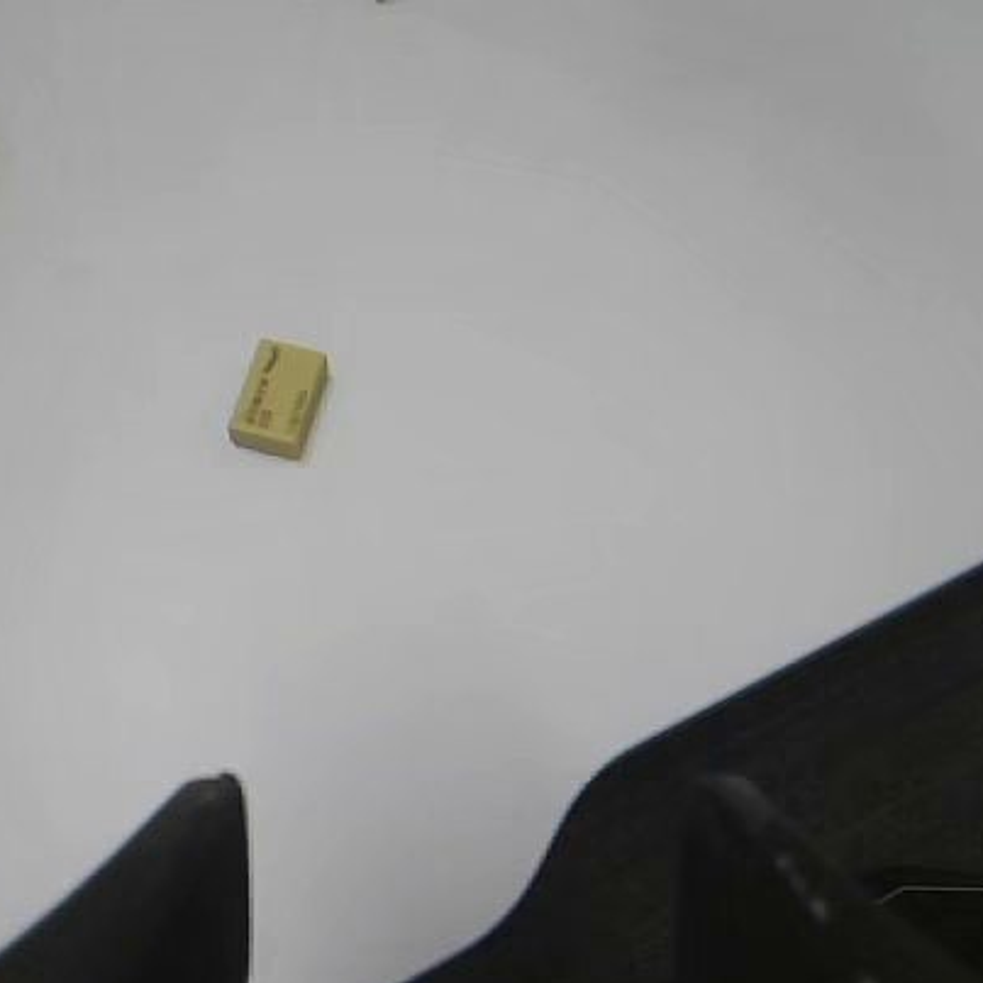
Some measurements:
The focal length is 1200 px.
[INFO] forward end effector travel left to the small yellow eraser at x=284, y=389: 244 mm
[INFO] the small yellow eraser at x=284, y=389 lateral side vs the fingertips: left
